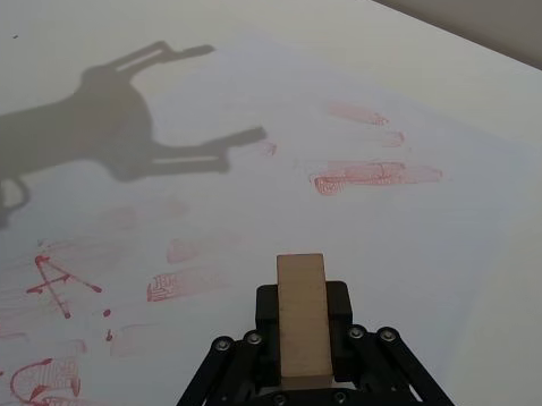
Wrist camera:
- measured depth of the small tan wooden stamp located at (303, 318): 0.15 metres
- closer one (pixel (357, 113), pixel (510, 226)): pixel (510, 226)
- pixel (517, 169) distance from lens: 0.25 metres
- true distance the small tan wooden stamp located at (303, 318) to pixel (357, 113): 0.15 metres
